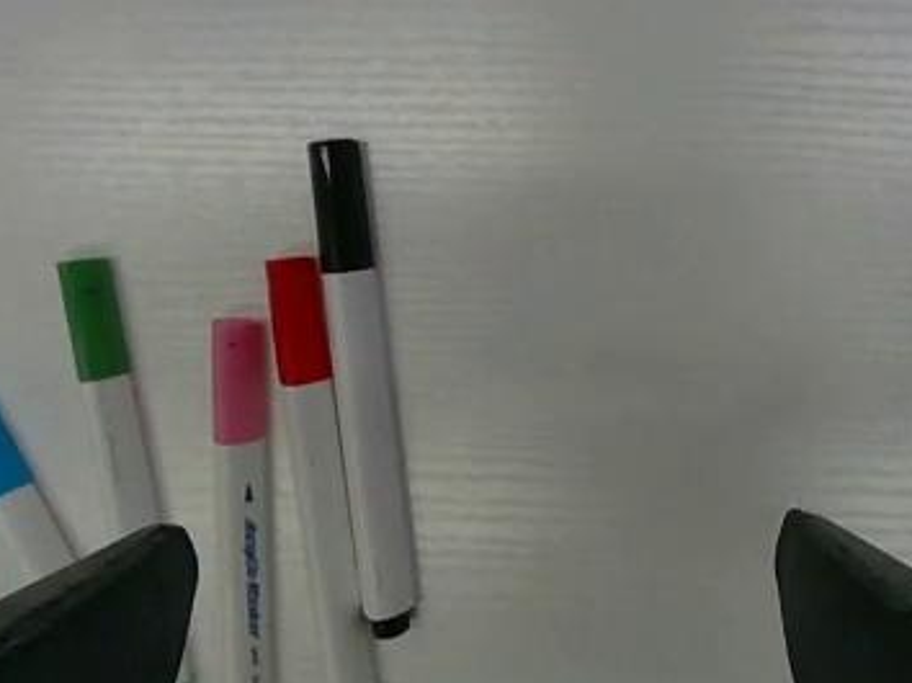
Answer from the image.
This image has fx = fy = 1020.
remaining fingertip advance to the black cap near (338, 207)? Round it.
11 cm
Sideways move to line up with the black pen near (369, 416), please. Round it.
3 cm left
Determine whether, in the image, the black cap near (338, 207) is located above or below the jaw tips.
Above
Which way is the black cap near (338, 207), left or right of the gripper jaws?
Left
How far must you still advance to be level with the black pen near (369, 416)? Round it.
8 cm
